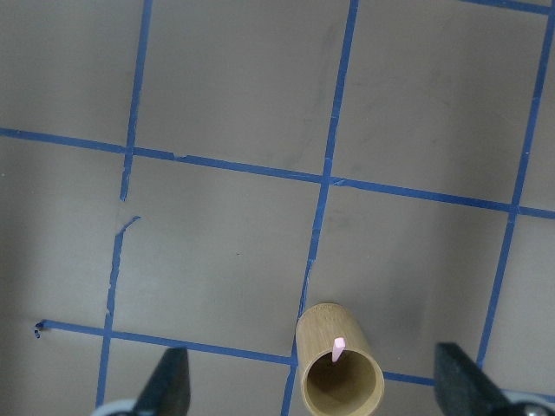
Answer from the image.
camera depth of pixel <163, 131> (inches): 19.2
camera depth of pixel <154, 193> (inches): 19.6
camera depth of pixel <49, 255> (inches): 20.0
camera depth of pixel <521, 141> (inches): 19.0
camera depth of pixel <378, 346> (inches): 20.2
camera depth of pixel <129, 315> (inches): 20.2
